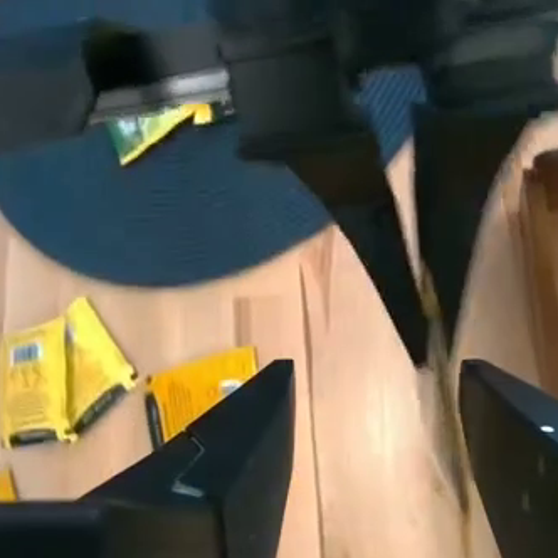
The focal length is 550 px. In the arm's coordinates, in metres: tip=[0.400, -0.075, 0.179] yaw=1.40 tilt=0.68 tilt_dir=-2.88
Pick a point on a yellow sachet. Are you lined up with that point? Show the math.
Yellow sachet: pixel (34, 422)
Going straight down, the gripper lands at: (471, 420)
Error right in the picture ≈ -0.266 m
Error up in the picture ≈ -0.001 m
Picture right, in the arm's axes = (cos(yaw), sin(yaw)) = (cos(1.40), sin(1.40)) = (0.170, 0.985)
Picture up, in the arm's axes = (-sin(yaw), cos(yaw)) = (-0.985, 0.170)
Move = error right · picture right + error up · picture up = -0.266 · (0.170, 0.985) + (-0.001) · (-0.985, 0.170) = (-0.044, -0.262) m
Goal = tip + move = (0.400, -0.075) + (-0.044, -0.262) = (0.356, -0.337) m
Length of the move = √((-0.044)² + (-0.262)²) = 0.266 m
Lined up (within 0.02 m)? 0.266 ≥ 0.02, so no
